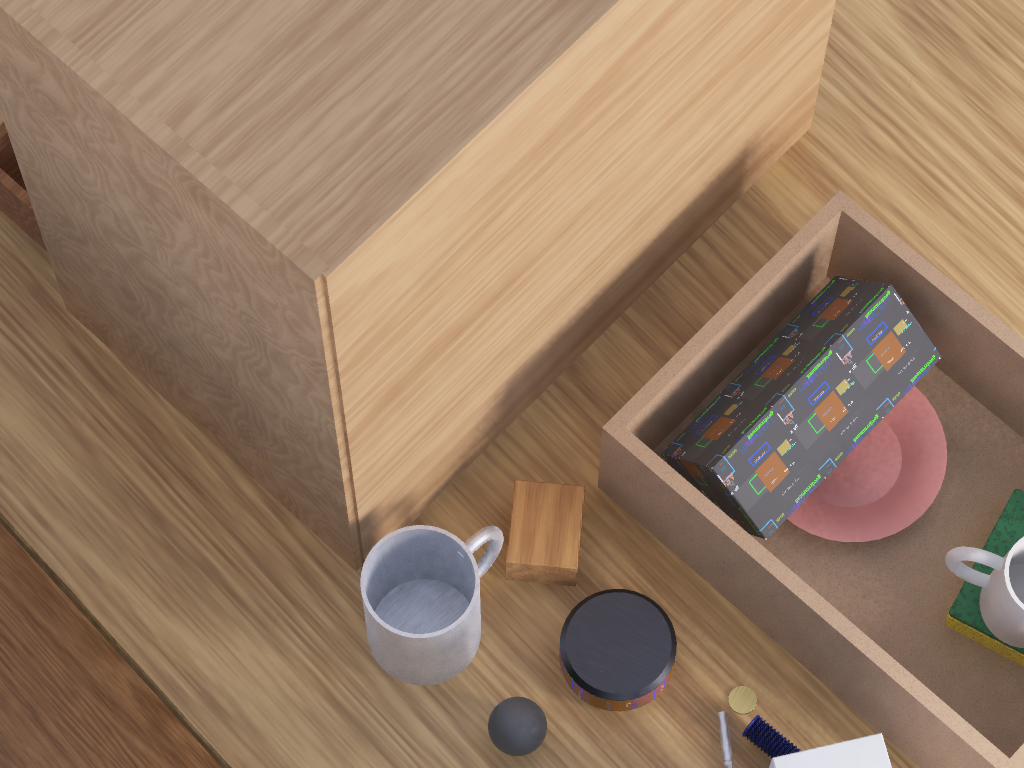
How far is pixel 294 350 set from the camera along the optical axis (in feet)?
6.30

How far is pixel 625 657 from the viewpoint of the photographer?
2.19 m

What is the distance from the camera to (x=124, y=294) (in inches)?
84.76

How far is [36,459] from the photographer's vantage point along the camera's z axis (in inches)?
89.99

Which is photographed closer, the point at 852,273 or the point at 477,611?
the point at 477,611

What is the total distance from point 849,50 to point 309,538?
591mm

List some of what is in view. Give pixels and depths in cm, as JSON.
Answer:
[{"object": "mug", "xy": [996, 588], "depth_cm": 214.8}, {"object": "coin", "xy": [742, 700], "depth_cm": 221.1}]

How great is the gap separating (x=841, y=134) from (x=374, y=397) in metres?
0.57

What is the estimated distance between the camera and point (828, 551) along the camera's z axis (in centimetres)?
225.5

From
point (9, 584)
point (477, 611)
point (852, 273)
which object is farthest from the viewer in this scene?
point (9, 584)

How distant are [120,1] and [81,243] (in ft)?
1.07

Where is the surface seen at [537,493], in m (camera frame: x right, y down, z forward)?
(0.019, 0.081, 2.231)

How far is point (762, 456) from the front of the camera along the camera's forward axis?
7.129 ft

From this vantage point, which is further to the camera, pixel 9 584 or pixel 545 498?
pixel 9 584

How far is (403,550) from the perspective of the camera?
7.149 ft

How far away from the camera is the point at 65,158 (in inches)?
78.55

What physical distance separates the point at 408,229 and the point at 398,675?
48.8 cm

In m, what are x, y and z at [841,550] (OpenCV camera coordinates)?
(0.245, 0.124, 2.255)
